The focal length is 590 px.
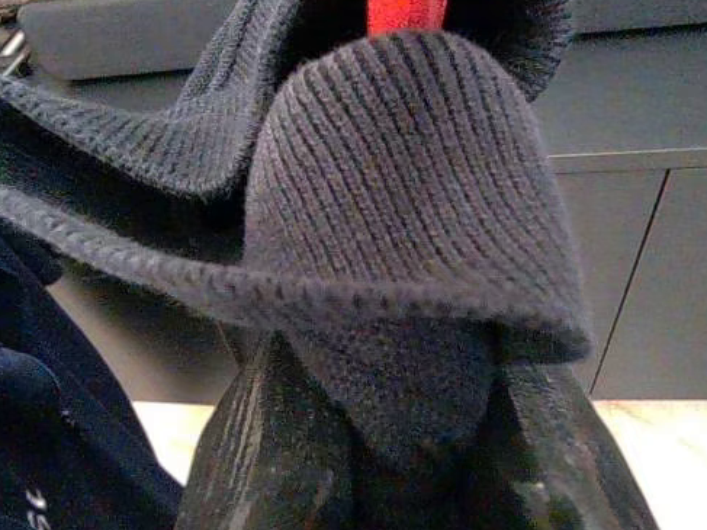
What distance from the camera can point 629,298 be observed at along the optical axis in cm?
52.3

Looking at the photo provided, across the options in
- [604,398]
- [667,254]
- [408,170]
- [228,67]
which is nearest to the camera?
[408,170]

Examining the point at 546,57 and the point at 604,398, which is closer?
the point at 546,57

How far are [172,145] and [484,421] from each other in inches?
1.85

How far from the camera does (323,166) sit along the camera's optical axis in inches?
2.27

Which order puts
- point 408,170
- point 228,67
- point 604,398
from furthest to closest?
point 604,398, point 228,67, point 408,170

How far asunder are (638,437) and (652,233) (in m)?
0.519

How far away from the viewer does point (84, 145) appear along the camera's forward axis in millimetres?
62

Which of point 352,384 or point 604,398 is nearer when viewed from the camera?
point 352,384

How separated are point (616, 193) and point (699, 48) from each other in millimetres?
150

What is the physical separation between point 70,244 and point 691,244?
50.5 cm

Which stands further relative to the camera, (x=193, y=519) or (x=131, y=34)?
(x=131, y=34)

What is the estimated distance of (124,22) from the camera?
550 millimetres

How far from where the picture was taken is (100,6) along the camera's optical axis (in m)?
0.545

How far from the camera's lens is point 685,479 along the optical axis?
0.811 m

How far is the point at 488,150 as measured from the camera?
58 millimetres

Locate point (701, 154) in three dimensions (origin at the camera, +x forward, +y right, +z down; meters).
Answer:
(0.401, 0.240, -0.076)

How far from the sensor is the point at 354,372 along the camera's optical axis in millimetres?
60

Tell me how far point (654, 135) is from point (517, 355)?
15.99 inches

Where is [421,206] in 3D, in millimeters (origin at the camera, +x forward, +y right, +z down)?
(56, 7, -6)

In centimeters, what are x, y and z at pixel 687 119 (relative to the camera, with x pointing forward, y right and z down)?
(41.2, 23.7, -10.3)

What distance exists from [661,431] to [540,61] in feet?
3.075

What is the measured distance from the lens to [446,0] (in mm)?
68
